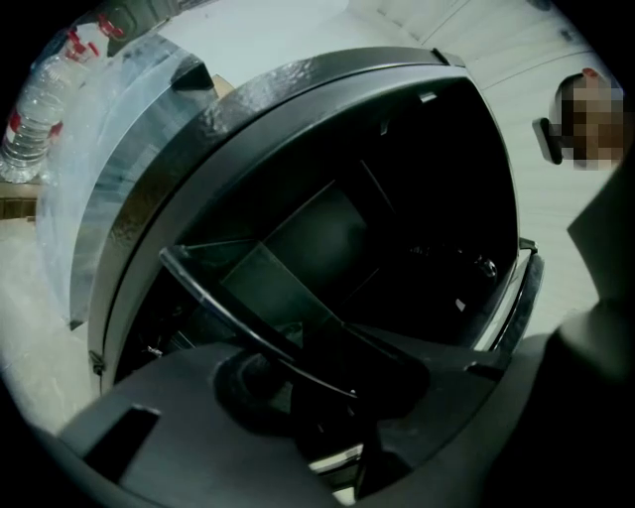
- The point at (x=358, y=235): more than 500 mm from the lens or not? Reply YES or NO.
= NO
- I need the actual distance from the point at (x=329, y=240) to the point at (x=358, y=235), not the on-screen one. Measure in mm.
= 81
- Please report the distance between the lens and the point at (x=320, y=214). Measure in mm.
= 355
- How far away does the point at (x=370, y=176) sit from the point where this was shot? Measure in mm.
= 357
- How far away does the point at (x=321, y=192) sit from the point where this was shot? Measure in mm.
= 344
